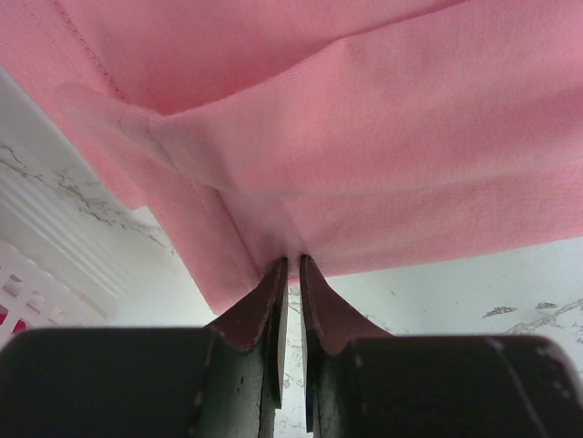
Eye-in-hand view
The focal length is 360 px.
**Question:** Range to the spot at pixel 65,117?
**Answer:** 10.3 centimeters.

**Question:** What's the camera depth reading for the spot at pixel 230,141?
**Answer:** 11.1 centimeters.

**Question:** Which one is deeper in the image, the spot at pixel 110,41 or the spot at pixel 144,202?
**Answer:** The spot at pixel 144,202.

**Question:** Is the spot at pixel 540,236 nearer to the point the photo was taken from than the spot at pixel 520,64?
**Answer:** No.

**Question:** Estimate how far from the lens the spot at pixel 347,121 is.
**Answer:** 11.0 centimeters.

**Question:** What's the 3D distance the spot at pixel 520,64 to the spot at pixel 540,236?
**Answer:** 6.5 centimeters.

